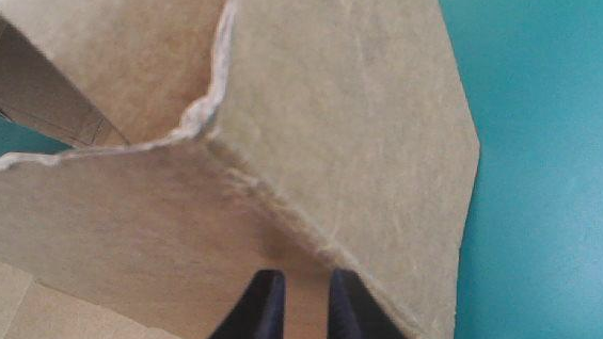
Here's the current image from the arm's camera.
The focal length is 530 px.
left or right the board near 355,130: Right
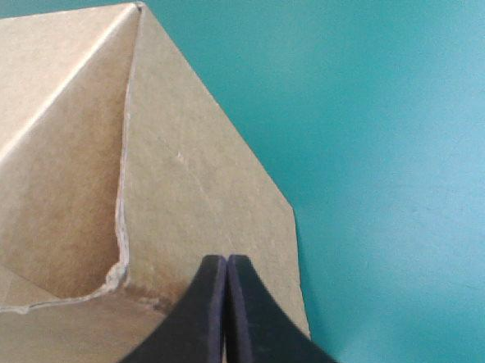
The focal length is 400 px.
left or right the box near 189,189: Left
